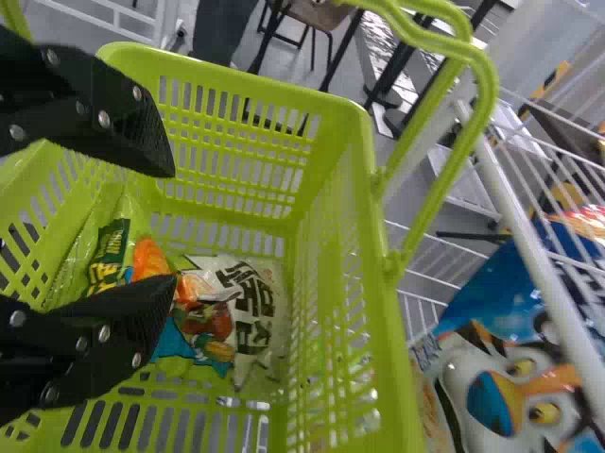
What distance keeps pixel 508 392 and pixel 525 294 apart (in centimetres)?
8.9

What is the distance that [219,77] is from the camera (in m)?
0.339

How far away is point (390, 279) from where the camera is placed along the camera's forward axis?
0.227 m

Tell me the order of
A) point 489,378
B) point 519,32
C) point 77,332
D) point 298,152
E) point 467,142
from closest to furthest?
point 77,332 → point 467,142 → point 519,32 → point 489,378 → point 298,152

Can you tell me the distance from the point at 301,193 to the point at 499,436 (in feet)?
0.999

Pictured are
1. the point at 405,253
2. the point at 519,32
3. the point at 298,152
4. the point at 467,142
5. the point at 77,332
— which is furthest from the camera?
the point at 298,152

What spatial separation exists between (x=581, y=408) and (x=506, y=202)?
18.3 centimetres

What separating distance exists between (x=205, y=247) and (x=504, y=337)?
1.095ft

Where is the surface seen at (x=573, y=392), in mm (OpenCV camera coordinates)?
(213, 135, 294)

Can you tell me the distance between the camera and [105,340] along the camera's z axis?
0.407ft

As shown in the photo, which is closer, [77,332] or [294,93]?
[77,332]

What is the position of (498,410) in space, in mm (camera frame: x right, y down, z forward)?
(169, 165, 325)

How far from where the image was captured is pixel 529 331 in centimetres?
33.7

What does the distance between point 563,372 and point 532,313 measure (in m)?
0.053

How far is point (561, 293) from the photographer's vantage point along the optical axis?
0.192 m

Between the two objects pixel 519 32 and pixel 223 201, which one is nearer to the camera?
pixel 519 32

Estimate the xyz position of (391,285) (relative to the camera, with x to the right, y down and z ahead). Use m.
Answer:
(0.052, 0.037, 0.227)

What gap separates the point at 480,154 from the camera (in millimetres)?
282

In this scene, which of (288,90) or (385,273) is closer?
(385,273)

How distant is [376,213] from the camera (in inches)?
10.35

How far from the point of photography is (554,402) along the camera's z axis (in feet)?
0.984

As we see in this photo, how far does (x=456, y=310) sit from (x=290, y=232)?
0.712 feet

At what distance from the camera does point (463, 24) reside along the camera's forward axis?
0.184m
